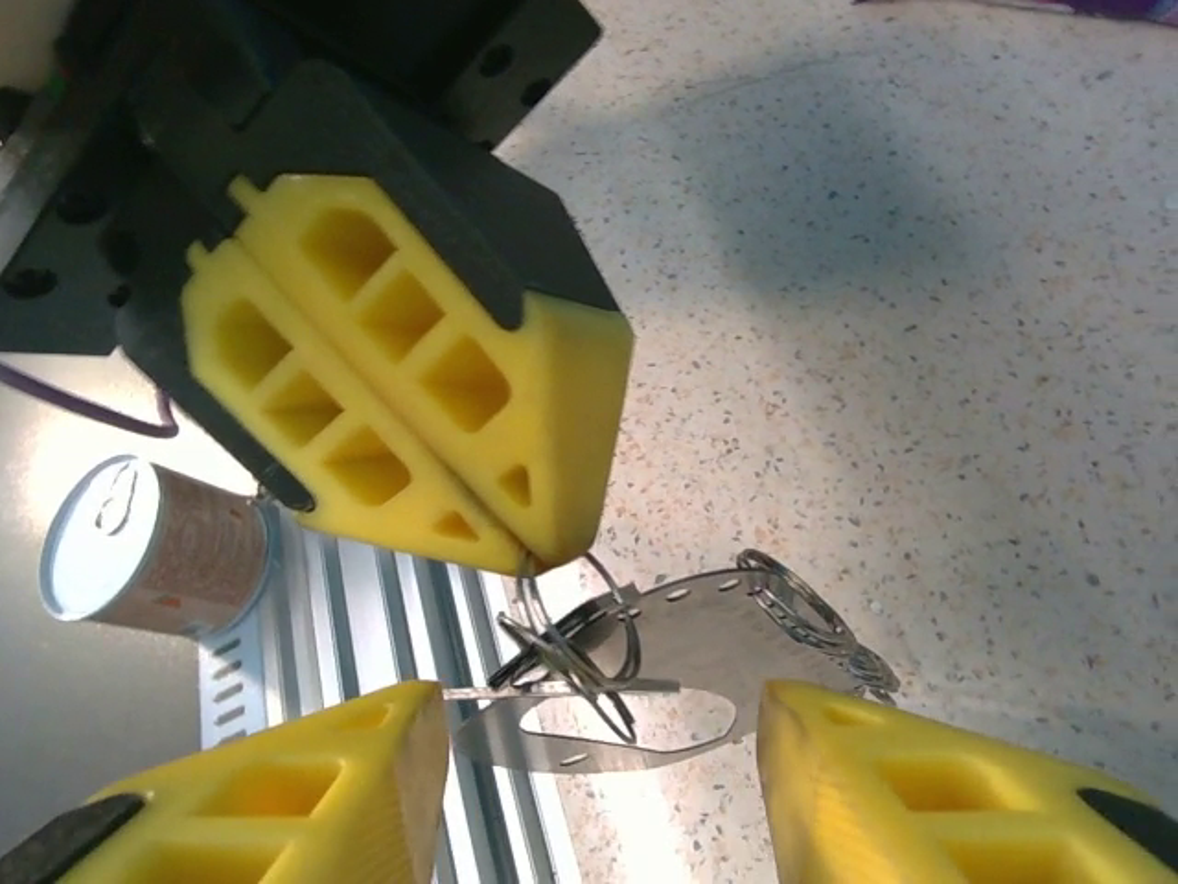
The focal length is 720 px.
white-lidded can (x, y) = [157, 542]
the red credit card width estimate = Red credit card not visible
